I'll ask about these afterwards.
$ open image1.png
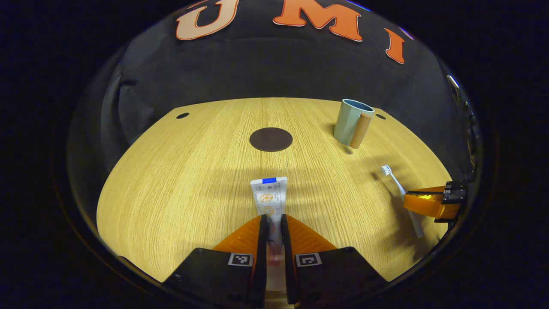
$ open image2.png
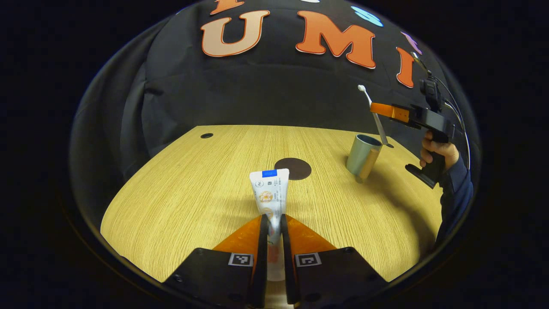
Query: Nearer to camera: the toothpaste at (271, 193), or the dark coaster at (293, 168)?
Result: toothpaste
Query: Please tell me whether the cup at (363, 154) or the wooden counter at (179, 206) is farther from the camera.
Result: cup
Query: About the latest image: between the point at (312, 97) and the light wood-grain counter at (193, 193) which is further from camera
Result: point at (312, 97)
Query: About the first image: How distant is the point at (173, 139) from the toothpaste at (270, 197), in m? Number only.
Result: 0.350
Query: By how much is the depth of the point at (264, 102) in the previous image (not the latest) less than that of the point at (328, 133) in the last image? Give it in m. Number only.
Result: 0.095
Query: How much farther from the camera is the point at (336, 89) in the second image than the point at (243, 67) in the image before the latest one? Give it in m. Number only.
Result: 0.077
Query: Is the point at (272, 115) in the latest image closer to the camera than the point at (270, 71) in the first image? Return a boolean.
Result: False
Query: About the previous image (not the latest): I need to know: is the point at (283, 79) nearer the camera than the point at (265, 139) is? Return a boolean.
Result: False
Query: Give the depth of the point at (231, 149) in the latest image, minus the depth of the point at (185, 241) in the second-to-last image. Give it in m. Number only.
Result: 0.318
